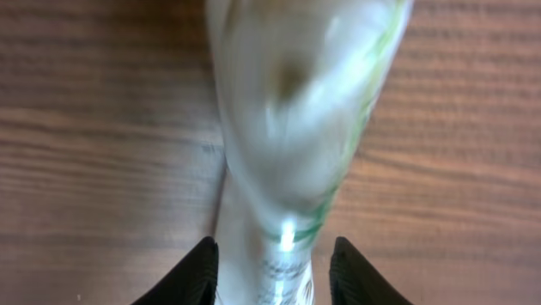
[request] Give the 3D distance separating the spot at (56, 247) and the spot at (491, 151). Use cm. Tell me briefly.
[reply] Best guess: 23.5 centimetres.
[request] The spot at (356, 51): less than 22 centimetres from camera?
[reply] yes
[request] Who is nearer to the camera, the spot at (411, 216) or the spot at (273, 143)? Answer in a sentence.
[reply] The spot at (273, 143) sits closer.
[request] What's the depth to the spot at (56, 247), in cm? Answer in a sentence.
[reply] The camera is 15.3 centimetres from the spot at (56, 247).
